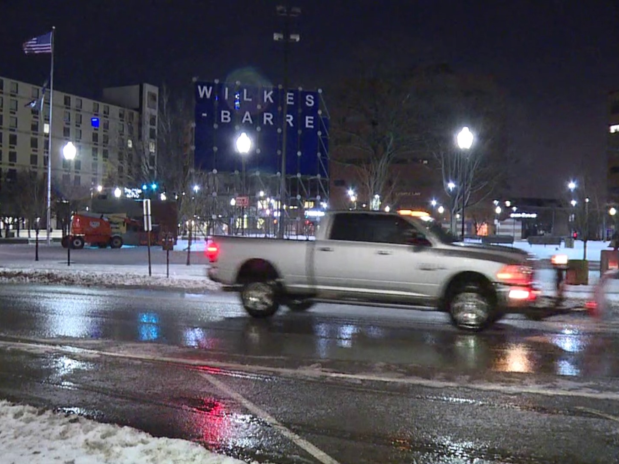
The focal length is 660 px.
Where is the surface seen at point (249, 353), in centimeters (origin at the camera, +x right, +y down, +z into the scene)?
(-87, 175, 944)

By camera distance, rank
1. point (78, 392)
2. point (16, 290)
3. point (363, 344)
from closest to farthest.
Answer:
1. point (78, 392)
2. point (363, 344)
3. point (16, 290)

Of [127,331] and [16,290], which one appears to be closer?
[127,331]

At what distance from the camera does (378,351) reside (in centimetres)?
961

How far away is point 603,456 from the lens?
533 centimetres

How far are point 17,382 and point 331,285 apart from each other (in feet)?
19.1

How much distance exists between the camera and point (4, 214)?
3014 inches

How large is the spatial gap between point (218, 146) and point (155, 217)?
634 inches

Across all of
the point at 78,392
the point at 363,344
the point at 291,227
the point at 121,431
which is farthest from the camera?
the point at 291,227

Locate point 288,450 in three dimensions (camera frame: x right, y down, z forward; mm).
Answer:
(-173, 1809, 5435)

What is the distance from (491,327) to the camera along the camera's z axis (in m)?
12.0

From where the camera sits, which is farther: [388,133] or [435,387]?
[388,133]

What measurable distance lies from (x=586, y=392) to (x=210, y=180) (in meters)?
44.0

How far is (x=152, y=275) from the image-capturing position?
68.3 ft

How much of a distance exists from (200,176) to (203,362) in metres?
37.8

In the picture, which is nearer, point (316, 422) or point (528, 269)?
point (316, 422)

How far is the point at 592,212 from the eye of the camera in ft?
250

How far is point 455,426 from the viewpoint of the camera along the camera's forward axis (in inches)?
239

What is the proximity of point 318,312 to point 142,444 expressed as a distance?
884 cm

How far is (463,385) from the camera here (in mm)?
7633

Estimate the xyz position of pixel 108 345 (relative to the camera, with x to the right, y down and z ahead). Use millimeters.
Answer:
(-3040, 1713, 9941)

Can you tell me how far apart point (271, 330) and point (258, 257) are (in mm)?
1680

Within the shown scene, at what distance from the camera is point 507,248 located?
1175 centimetres
